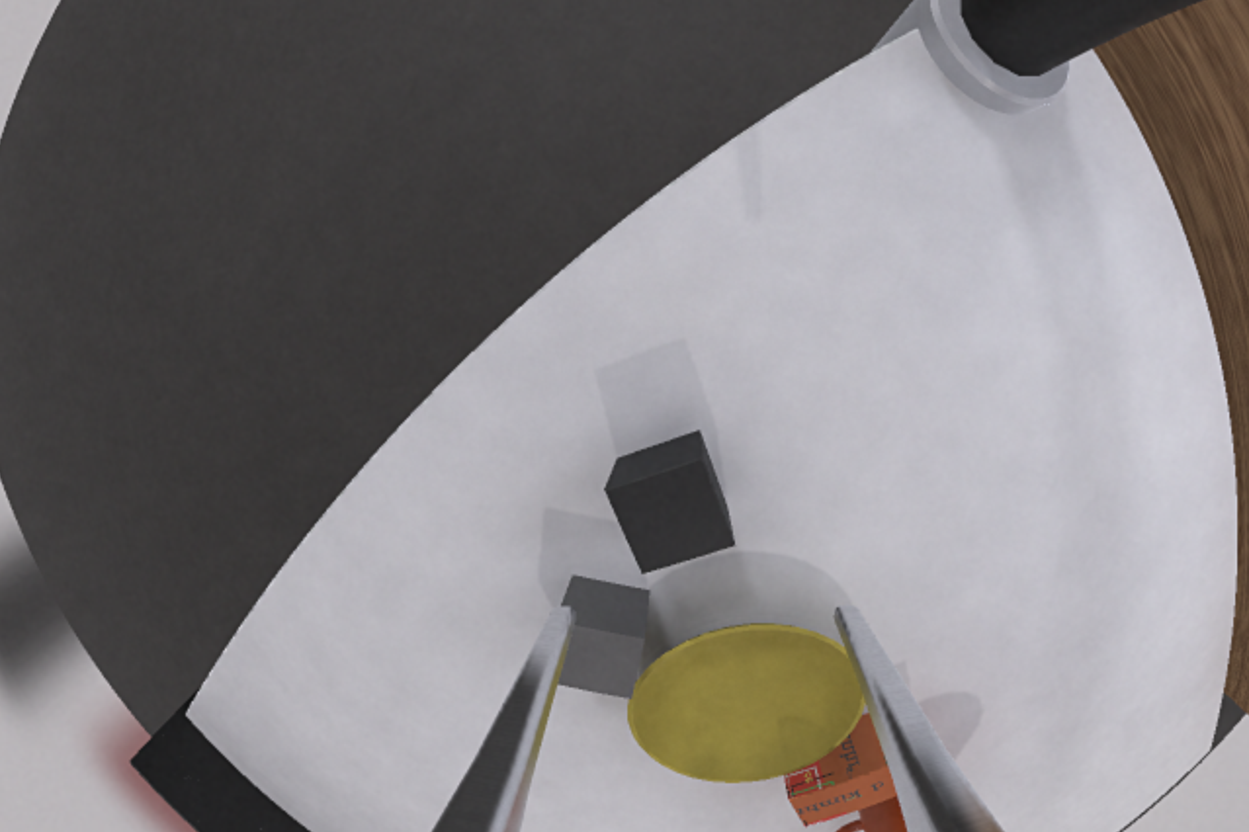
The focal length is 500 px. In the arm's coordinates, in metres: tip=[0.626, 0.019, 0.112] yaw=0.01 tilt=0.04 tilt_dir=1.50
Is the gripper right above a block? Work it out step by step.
Block: at (669, 502)
Spot straight below the gripper: (699, 516)
Gap right in the picture ≈ -0.012 m
Gap up in the picture ≈ 0.006 m
Picture right, in the arm's axes = (cos(yaw), sin(yaw)) = (cos(0.01), sin(0.01)) = (1.000, 0.010)
Picture up, in the arm's axes = (-sin(yaw), cos(yaw)) = (-0.010, 1.000)
Move = gap right × picture right + gap up × picture up = -0.012 × (1.000, 0.010) + 0.006 × (-0.010, 1.000) = (-0.012, 0.006) m
New position = tip + move = (0.626, 0.019) + (-0.012, 0.006) = (0.614, 0.025) m
Length of the move = √((-0.012)² + 0.006²) = 0.013 m
Lined up (within 0.02 m)? 0.013 < 0.02, so yes
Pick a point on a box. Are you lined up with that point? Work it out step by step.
Box: at (843, 778)
Spot straight below the gripper: (699, 516)
Gap right in the picture ≈ 0.089 m
Gap up in the picture ≈ -0.179 m
Picture right, in the arm's axes = (cos(yaw), sin(yaw)) = (cos(0.01), sin(0.01)) = (1.000, 0.010)
Picture up, in the arm's axes = (-sin(yaw), cos(yaw)) = (-0.010, 1.000)
Move = gap right × picture right + gap up × picture up = 0.089 × (1.000, 0.010) + (-0.179) × (-0.010, 1.000) = (0.091, -0.178) m
New position = tip + move = (0.626, 0.019) + (0.091, -0.178) = (0.717, -0.159) m
Length of the move = √(0.091² + (-0.178)²) = 0.200 m
Lined up (within 0.02 m)? 0.200 ≥ 0.02, so no
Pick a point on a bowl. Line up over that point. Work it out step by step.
Bowl: at (745, 704)
Spot straight below the gripper: (699, 516)
Gap right in the picture ≈ 0.032 m
Gap up in the picture ≈ -0.145 m
Picture right, in the arm's axes = (cos(yaw), sin(yaw)) = (cos(0.01), sin(0.01)) = (1.000, 0.010)
Picture up, in the arm's axes = (-sin(yaw), cos(yaw)) = (-0.010, 1.000)
Move = gap right × picture right + gap up × picture up = 0.032 × (1.000, 0.010) + (-0.145) × (-0.010, 1.000) = (0.033, -0.145) m
New position = tip + move = (0.626, 0.019) + (0.033, -0.145) = (0.659, -0.126) m
Length of the move = √(0.033² + (-0.145)²) = 0.149 m
Lined up to begin with (within 0.02 m)? 0.149 ≥ 0.02, so no
